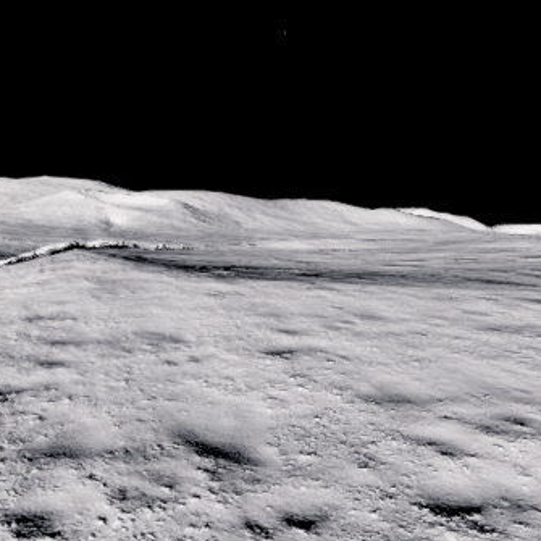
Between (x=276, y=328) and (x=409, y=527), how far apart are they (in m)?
5.49

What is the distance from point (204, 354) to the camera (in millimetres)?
8823

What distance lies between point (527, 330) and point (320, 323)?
376 cm

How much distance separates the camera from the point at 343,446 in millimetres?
6075

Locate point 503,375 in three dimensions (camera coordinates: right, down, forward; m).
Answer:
(3.30, 1.43, 8.16)

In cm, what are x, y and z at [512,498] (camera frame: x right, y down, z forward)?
(213, 198, 526)

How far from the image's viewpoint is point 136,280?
1422 centimetres

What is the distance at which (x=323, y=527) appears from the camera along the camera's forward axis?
473 centimetres

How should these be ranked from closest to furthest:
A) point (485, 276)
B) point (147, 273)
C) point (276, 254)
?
point (147, 273) < point (485, 276) < point (276, 254)

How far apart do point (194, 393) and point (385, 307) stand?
18.4 ft

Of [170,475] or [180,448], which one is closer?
[170,475]

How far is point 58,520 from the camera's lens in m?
4.65

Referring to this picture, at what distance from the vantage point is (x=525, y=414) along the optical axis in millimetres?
6952

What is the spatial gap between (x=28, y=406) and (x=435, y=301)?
28.8ft

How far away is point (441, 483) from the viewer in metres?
5.44

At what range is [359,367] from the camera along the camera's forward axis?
8.28 m

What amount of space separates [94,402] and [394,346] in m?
4.98

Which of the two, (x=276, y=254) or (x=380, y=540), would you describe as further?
(x=276, y=254)

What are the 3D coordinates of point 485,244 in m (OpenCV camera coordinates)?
(11.78, -1.66, 30.18)

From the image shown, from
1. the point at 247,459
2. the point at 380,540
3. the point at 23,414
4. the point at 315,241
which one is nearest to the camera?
the point at 380,540

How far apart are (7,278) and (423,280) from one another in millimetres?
12855

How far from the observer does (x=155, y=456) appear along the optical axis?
5734mm

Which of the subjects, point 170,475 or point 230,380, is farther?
point 230,380
